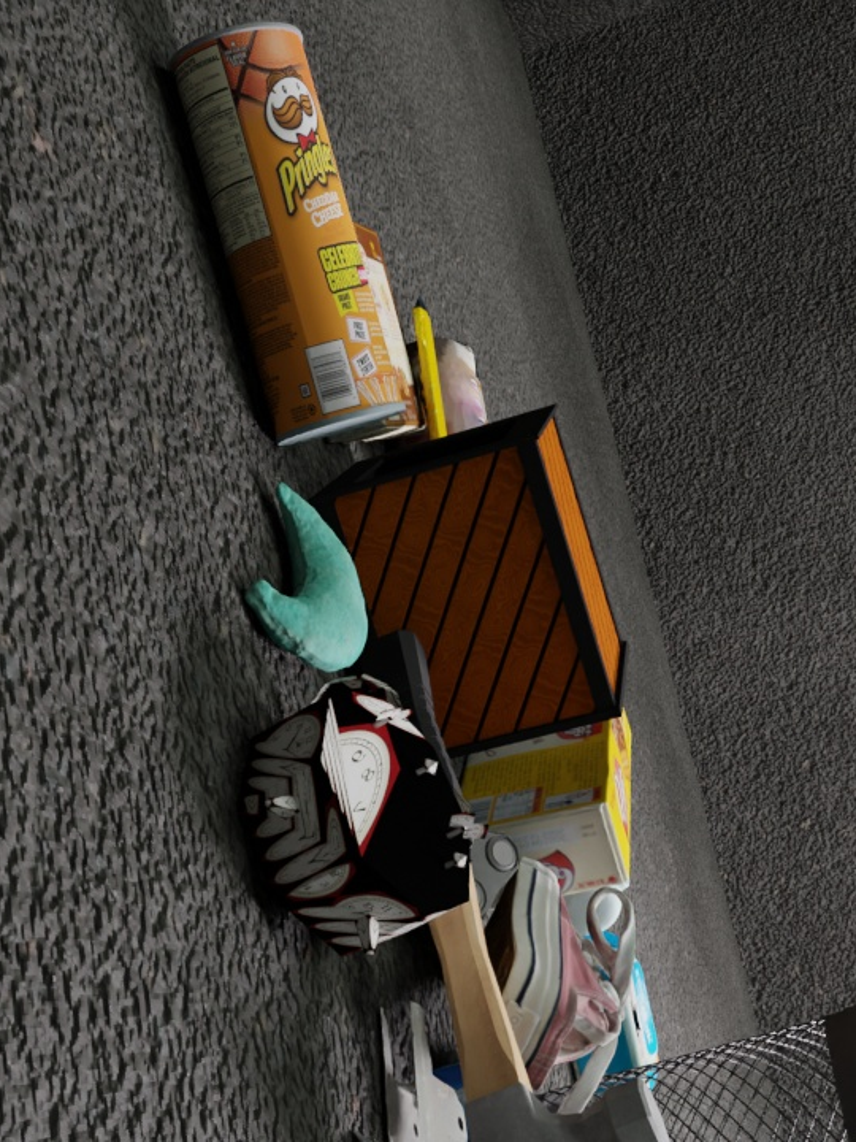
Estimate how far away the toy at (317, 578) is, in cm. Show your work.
Edge pixels: (277, 483), (336, 672)
True size across the line of sight ≈ 10.2 cm
Size in pixels = √((336 - 277)² + (672 - 483)²) = 198 px
Focal length ≈ 1450 px
Depth = focal length × true size / size in pixels = 1450 × 10.2 / 198 = 74.7 cm
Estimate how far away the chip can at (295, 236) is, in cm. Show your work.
Edge pixels: (234, 29), (349, 441)
True size across the line of sight ≈ 23.7 cm
Size in pixels = √((349 - 234)² + (441 - 29)²) = 428 px
Depth = focal length × true size / size in pixels = 1450 × 23.7 / 428 = 80.3 cm
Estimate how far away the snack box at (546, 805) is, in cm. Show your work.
Edge pixels: (572, 728), (571, 893)
True size across the line of sight ≈ 11.8 cm
Size in pixels = √((572 - 571)² + (893 - 728)²) = 165 px
Depth = focal length × true size / size in pixels = 1450 × 11.8 / 165 = 103.7 cm
